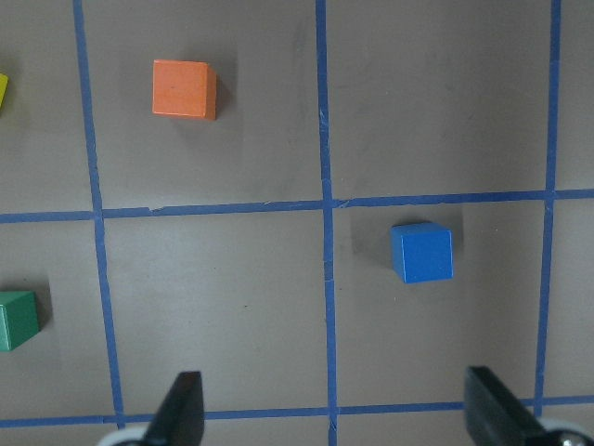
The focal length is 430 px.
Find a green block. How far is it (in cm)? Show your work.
Pixel: (19, 325)
Edge pixels: (19, 292), (19, 345)
Size in pixels = 345 - 292 = 53 px
Physical size ≈ 5.5 cm
Distance = focal length * physical size / size in pixels = 430 * 5.5 / 53 = 44.6 cm
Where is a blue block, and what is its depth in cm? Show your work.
Pixel: (421, 246)
Edge pixels: (393, 254), (452, 251)
Size in pixels = sqrt((452 - 393)^2 + (254 - 251)^2) = 59 px
Physical size ≈ 5.8 cm
Distance = focal length * physical size / size in pixels = 430 * 5.8 / 59 = 42.3 cm
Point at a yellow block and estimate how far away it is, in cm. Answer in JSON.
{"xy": [3, 78], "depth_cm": 43.0}
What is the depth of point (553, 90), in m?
0.442
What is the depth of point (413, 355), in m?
0.485
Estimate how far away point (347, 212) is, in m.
0.460
